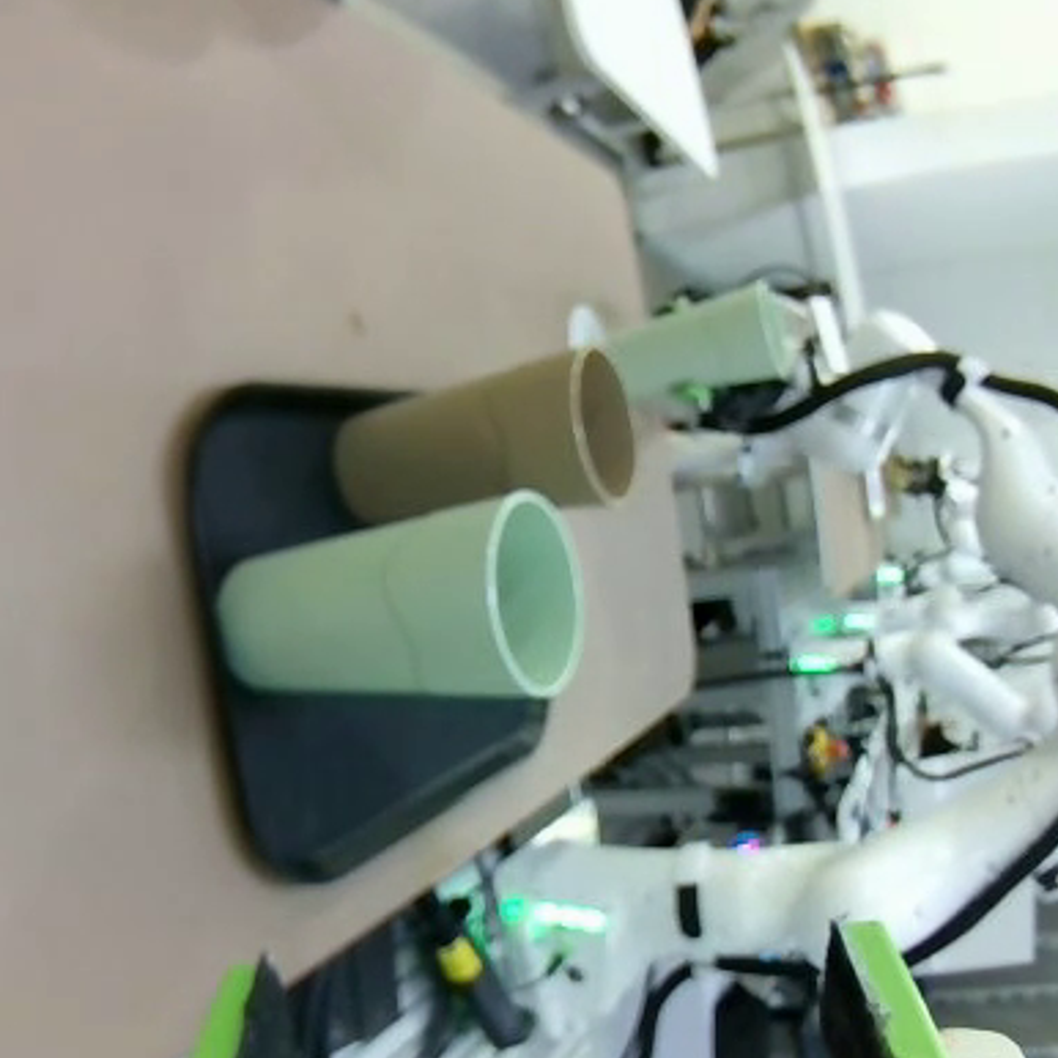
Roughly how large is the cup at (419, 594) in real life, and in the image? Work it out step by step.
Actual size ≈ 17.0 cm
Edge pixels: (220, 594), (579, 594)
Size in pixels = 579 - 220 = 359 px
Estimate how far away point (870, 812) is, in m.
2.52
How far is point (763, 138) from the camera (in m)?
3.33
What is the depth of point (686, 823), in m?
2.64
